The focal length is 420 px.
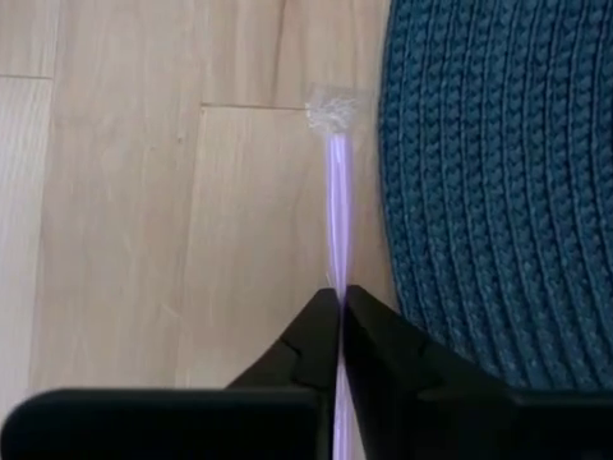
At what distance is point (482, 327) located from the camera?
85 mm

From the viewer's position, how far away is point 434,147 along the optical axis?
0.276ft

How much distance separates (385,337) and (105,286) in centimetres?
6.5

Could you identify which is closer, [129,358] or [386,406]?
[386,406]

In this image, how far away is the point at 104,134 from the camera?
94mm

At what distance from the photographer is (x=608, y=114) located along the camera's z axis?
82 mm

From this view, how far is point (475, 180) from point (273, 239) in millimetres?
44

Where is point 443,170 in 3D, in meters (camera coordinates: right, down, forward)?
(0.028, -0.012, 0.084)

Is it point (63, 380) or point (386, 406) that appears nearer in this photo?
point (386, 406)

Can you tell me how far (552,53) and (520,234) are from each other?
3.6 cm

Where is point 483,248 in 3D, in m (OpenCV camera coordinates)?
(0.036, 0.004, 0.084)

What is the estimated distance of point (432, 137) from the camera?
3.32 inches

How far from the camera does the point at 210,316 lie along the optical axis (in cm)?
9.2

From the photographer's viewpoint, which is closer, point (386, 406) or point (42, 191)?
point (386, 406)

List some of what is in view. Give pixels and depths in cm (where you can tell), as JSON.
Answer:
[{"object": "dark woven placemat", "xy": [538, 192], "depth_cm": 8.2}, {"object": "wooden counter", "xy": [116, 219], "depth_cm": 9.5}, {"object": "thin pale-purple utensil", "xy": [336, 192]}]

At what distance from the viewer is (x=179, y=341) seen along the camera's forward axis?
3.68 inches

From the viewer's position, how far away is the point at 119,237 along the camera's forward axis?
9.5 cm

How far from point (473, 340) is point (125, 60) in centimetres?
9.7
